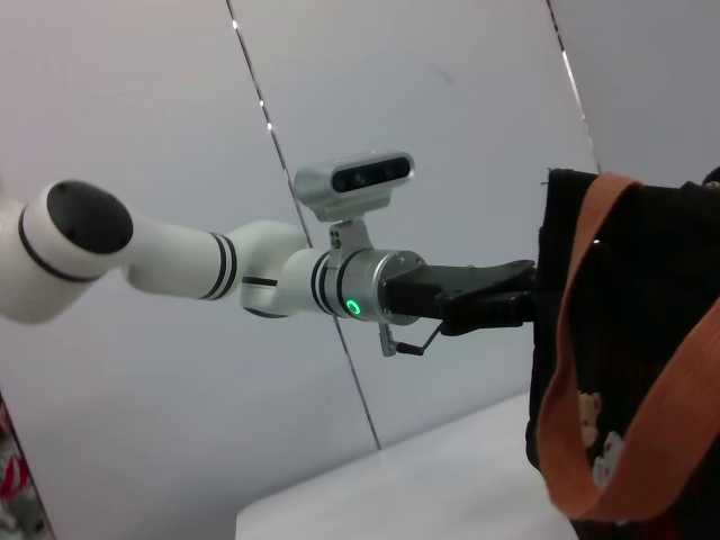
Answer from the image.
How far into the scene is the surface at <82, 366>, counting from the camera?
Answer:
about 84.5 cm
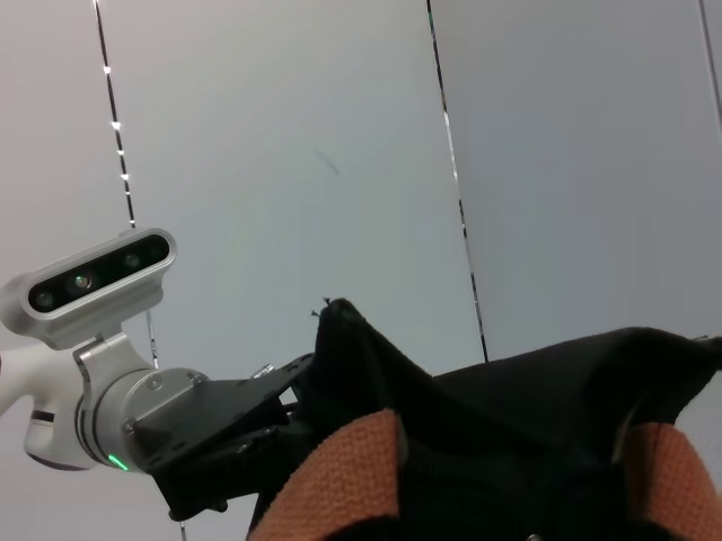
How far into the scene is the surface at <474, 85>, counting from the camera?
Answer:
about 85.0 cm
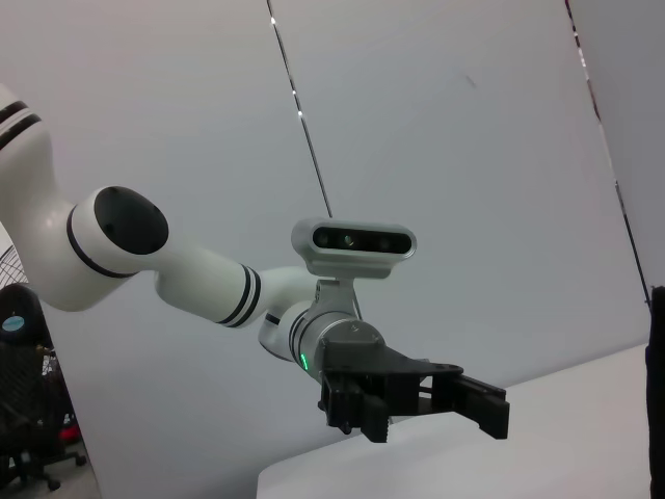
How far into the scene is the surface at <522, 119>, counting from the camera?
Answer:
about 90.3 cm
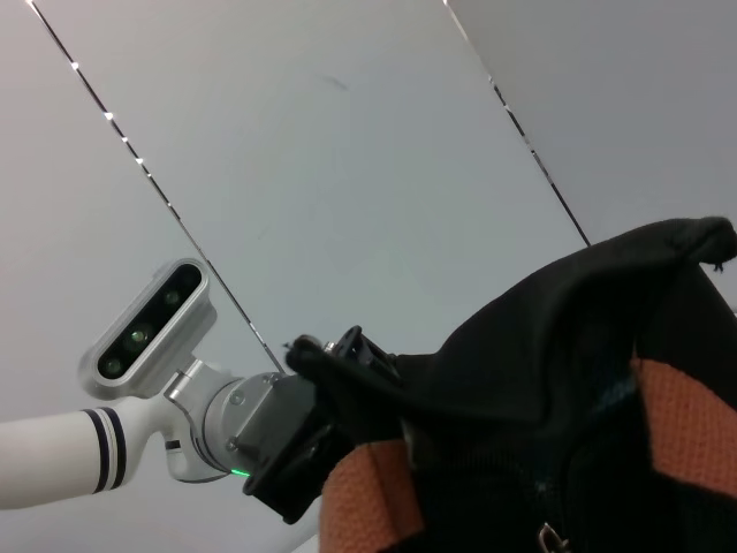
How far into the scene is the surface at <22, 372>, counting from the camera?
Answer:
about 77.5 cm
